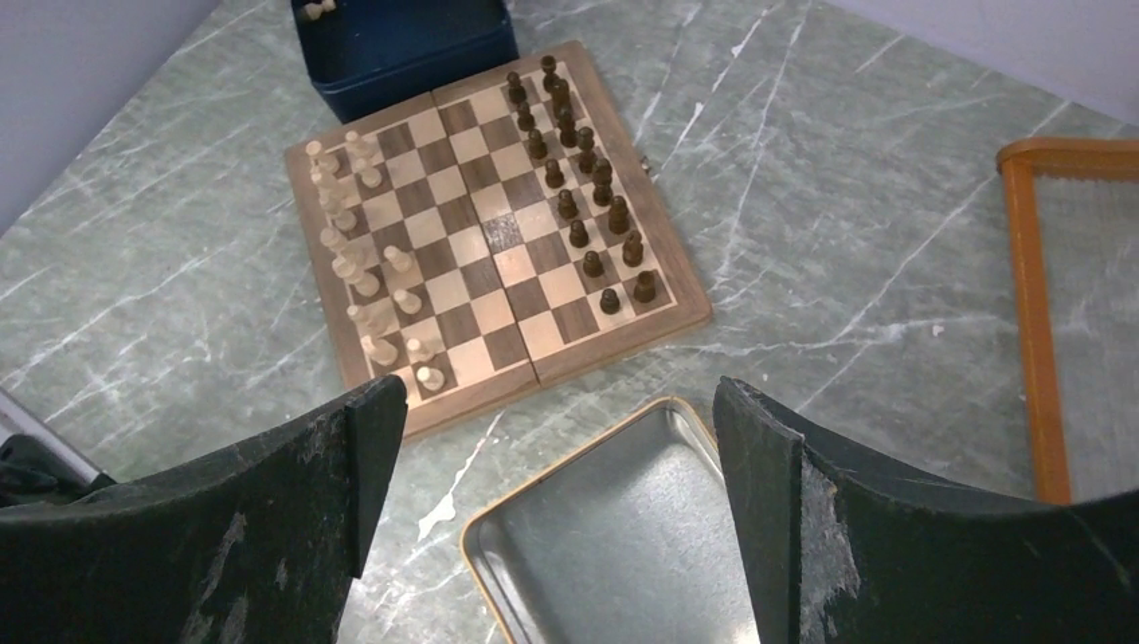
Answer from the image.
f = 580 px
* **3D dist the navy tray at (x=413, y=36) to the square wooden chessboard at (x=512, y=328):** 0.332 m.
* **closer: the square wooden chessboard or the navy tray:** The square wooden chessboard.
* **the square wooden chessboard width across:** 0.287 m.
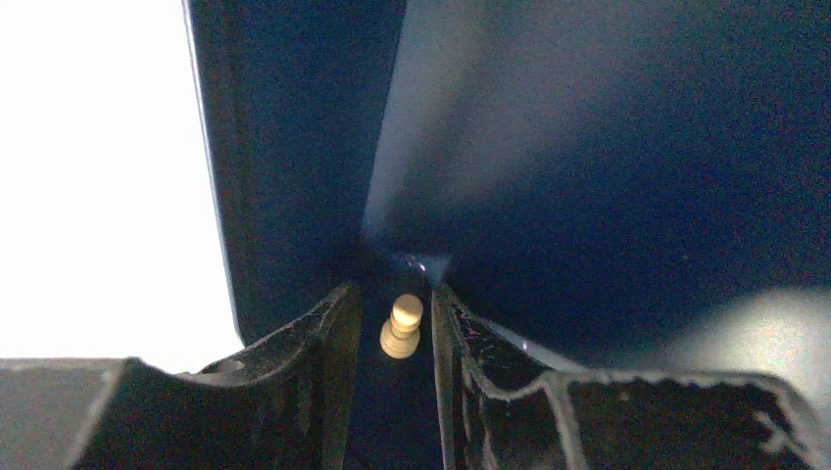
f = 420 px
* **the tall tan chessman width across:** 0.012 m.
